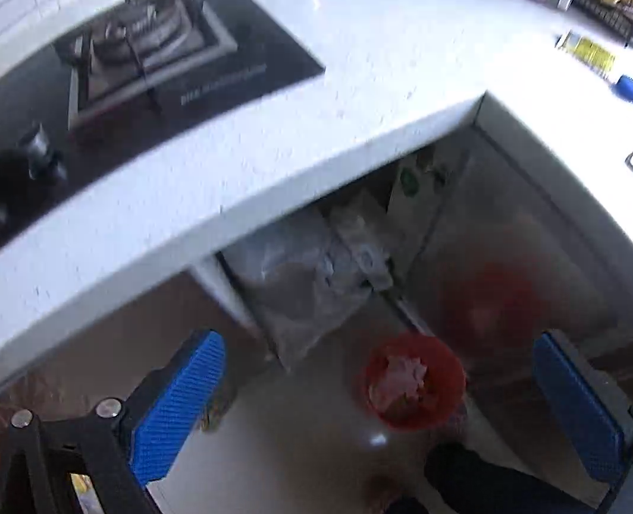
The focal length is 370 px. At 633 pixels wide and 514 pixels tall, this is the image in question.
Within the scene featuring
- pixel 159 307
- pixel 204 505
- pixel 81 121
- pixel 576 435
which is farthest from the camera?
pixel 204 505

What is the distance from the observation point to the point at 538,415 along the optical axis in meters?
0.585

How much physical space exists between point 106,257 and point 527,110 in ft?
1.356

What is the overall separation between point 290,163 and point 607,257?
309 millimetres

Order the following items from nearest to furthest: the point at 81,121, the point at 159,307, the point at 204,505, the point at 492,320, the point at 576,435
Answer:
the point at 576,435
the point at 81,121
the point at 159,307
the point at 492,320
the point at 204,505

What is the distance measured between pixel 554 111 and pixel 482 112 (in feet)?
0.269

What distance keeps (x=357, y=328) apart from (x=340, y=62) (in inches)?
31.92

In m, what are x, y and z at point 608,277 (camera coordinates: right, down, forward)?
(0.290, 0.028, 0.279)

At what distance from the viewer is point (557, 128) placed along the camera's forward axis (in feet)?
0.954

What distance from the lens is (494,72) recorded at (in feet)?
1.079

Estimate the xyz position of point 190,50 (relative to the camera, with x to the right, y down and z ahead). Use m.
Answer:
(-0.152, -0.226, 0.346)

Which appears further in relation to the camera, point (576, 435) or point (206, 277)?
point (206, 277)

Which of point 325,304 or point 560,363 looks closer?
point 560,363

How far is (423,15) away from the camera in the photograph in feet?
1.259

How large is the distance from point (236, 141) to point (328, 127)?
0.080 meters

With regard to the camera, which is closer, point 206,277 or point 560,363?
point 560,363

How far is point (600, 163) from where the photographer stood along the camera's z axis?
270 millimetres

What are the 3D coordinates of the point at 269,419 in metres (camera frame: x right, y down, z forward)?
(-0.144, 0.452, 0.936)

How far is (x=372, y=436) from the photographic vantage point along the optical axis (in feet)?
2.955

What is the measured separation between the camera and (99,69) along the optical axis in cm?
34.7

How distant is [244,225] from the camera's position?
297 millimetres

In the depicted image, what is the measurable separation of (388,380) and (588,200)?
719mm

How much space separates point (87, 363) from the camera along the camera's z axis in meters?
0.962
